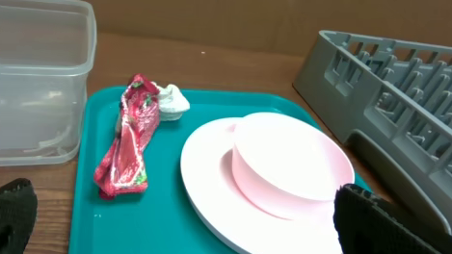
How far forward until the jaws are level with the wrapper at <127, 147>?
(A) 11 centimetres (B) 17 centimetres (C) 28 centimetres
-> (B)
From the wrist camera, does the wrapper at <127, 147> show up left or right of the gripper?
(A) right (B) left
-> (B)
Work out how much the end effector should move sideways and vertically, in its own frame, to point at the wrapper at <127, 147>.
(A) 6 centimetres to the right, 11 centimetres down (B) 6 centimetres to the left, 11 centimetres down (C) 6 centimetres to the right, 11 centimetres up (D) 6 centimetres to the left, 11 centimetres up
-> (B)
